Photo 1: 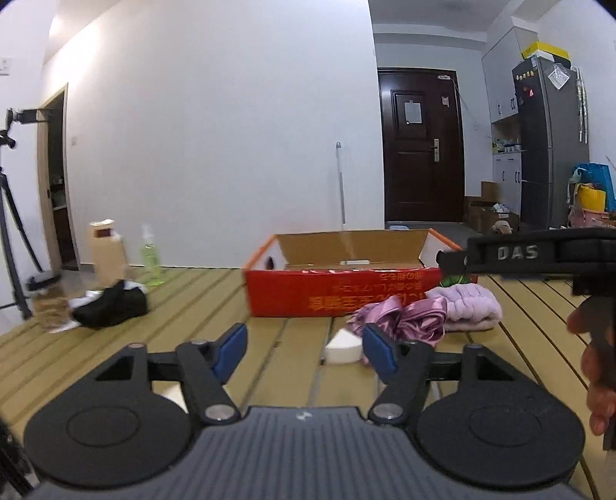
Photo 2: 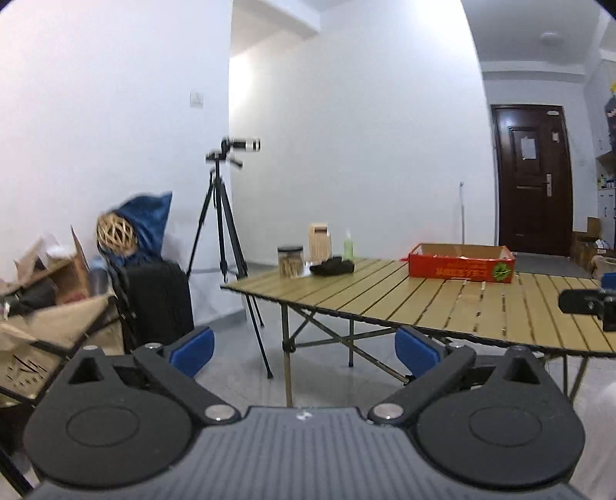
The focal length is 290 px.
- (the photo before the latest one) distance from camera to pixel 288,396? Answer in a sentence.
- The z-distance from the camera to pixel 288,396 is 24.2 centimeters.
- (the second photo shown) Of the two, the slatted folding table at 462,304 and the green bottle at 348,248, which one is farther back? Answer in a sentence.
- Of the slatted folding table at 462,304 and the green bottle at 348,248, the one with the larger depth is the green bottle.
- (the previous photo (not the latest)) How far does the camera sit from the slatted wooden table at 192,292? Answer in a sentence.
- The image puts the slatted wooden table at 192,292 at a depth of 49.7 centimeters.
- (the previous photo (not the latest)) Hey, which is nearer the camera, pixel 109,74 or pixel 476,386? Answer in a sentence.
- Looking at pixel 109,74 and pixel 476,386, what sits nearer the lens is pixel 476,386.
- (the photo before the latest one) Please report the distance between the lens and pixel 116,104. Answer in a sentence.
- Pixel 116,104 lies at roughly 171.8 centimeters from the camera.
